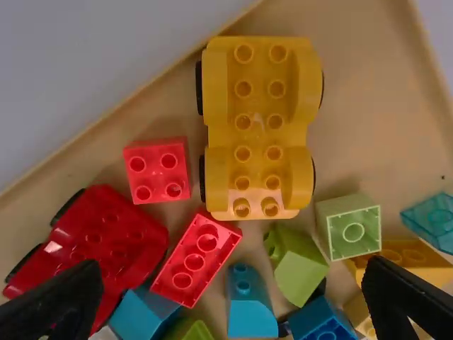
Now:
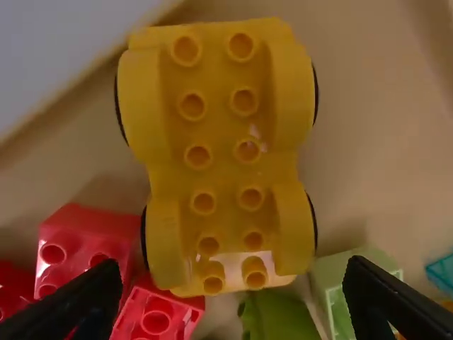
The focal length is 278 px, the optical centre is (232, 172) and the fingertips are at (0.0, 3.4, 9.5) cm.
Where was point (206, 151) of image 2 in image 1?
[248, 120]
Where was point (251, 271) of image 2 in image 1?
[269, 203]
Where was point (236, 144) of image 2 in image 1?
[268, 117]
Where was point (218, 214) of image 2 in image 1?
[251, 162]
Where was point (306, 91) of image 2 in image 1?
[316, 86]
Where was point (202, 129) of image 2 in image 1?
[247, 104]
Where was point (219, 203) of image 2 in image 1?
[252, 155]
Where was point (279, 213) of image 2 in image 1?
[291, 166]
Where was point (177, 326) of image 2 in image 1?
[221, 247]
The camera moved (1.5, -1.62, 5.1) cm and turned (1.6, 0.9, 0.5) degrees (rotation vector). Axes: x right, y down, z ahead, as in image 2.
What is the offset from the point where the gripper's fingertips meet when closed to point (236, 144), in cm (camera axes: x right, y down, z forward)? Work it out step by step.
Same point in image 1: (268, 117)
Lens distortion: small
With the camera's turn undone = (268, 117) rotated by (-1.6, -0.9, -0.5) degrees = (263, 125)
Parallax in x = 263 - 236 = 27 px
Pixels from centre = 263 - 232 = 31 px
Depth = (focal length * move right - pixels from centre * move ahead) / parallax = (278 * 1.5 - 31 * 5.1) / 27 = (417 - 158.1) / 27 = 258.9 / 27 = 9.6 cm
Right of the camera = (x - centre x) * depth / focal length = (236 - 232) * 9.6 / 278 = 0.1 cm
Down from the camera = (y - centre y) * depth / focal length = (144 - 172) * 9.6 / 278 = -1.0 cm
Offset = (right, down, depth) - fingertips = (0.1, -1.0, 9.6) - (0.0, 3.4, 9.5) = (0.1, -4.4, 0.1) cm
If I closed now, would that point be between the fingertips? no
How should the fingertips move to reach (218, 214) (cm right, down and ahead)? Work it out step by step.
Same point in image 1: (251, 162)
Lens distortion: small
With the camera's turn undone = (251, 162) rotated by (-1.6, -0.9, -0.5) degrees = (247, 170)
Parallax in y = 170 - 214 = -44 px
Pixels from centre = 170 - 172 = -2 px
Depth = (focal length * move down - pixels from centre * move ahead) / parallax = (278 * (-1.62) - (-2) * 5.1) / (-44) = (-450.36 - (-10.2)) / (-44) = -440.16 / (-44) = 10.0 cm
Right of the camera = (x - centre x) * depth / focal length = (218 - 232) * 10.0 / 278 = -0.5 cm
Down from the camera = (y - centre y) * depth / focal length = (214 - 172) * 10.0 / 278 = 1.5 cm
Offset = (right, down, depth) - fingertips = (-0.5, 1.5, 10.0) - (0.0, 3.4, 9.5) = (-0.5, -1.9, 0.5) cm
If I closed now, would that point be between the fingertips? maybe
